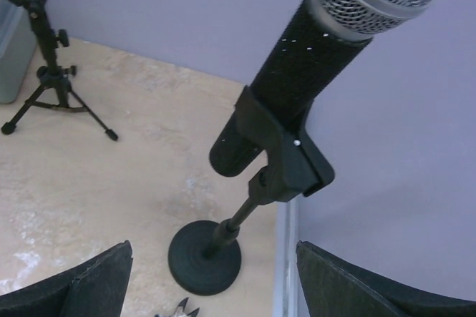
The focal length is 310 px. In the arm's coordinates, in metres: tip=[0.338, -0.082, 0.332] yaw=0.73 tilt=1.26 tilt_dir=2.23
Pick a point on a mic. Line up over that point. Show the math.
Mic: pixel (334, 26)
Spot straight below the gripper: (163, 315)
Gap right in the image ≈ 0.039 m
Gap up in the image ≈ 0.081 m
Image right, in the arm's axes = (cos(yaw), sin(yaw)) = (cos(0.73), sin(0.73)) = (0.745, 0.667)
Image up, in the arm's axes = (-sin(yaw), cos(yaw)) = (-0.667, 0.745)
Move = gap right · image right + gap up · image up = 0.039 · (0.745, 0.667) + 0.081 · (-0.667, 0.745) = (-0.025, 0.086) m
New position = tip + move = (0.338, -0.082) + (-0.025, 0.086) = (0.313, 0.004) m
Distance to move = √((-0.025)² + 0.086²) = 0.090 m
Lined up before the move (within 0.02 m)? 0.090 ≥ 0.02, so no
